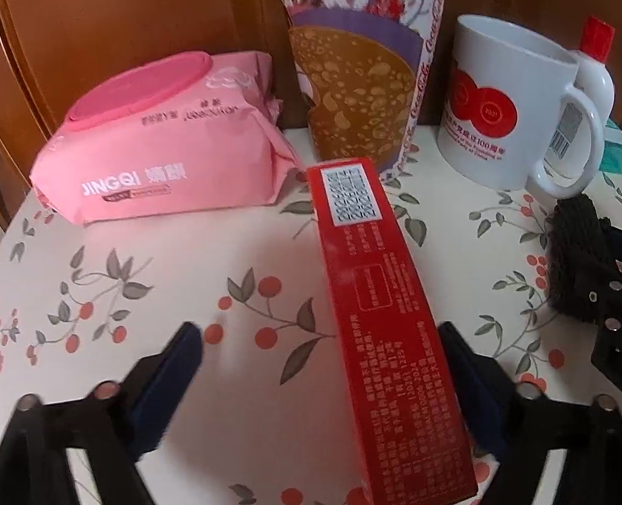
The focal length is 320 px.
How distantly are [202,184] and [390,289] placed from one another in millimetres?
114

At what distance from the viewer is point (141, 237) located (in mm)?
177

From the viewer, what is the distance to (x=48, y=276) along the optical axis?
166 millimetres

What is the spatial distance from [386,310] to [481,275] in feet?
0.271

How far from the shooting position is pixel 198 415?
11.7 centimetres

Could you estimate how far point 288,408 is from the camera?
0.118 m

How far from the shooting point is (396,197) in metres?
0.180

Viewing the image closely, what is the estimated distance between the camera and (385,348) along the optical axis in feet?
0.287

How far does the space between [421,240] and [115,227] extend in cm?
19.4

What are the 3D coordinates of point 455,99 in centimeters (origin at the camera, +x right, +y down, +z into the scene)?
(8.8, -9.3, 16.2)

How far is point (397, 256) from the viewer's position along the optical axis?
10.5 centimetres

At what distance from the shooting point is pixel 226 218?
0.180 meters

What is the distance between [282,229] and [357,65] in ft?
0.309

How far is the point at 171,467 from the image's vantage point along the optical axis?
0.337 ft

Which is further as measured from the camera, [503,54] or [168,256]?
[168,256]

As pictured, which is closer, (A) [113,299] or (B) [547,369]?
(B) [547,369]

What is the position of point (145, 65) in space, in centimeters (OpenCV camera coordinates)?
(-11.5, -12.7, 16.7)

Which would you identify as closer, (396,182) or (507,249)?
(507,249)

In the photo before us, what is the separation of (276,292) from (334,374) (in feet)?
0.158

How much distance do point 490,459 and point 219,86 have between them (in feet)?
0.686

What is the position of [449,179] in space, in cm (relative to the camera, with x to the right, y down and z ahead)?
(8.9, -4.7, 18.7)
